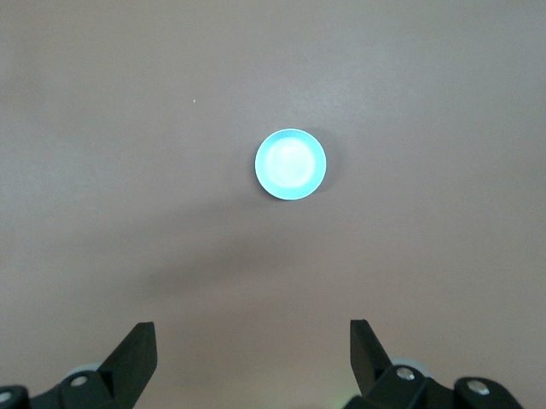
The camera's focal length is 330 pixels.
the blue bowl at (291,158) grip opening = 12cm
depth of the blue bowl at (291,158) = 60cm
